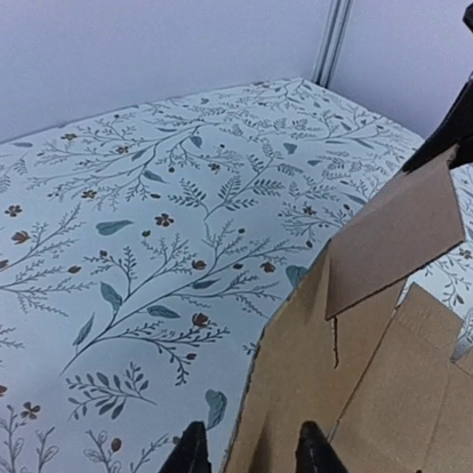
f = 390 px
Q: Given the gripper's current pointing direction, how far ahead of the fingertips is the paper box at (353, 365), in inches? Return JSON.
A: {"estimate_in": 4.0}
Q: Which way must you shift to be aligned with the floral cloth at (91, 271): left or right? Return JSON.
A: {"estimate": "left"}
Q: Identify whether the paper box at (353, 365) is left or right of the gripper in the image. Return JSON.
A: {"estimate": "right"}
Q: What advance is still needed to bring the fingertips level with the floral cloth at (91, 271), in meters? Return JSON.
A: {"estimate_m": 0.179}
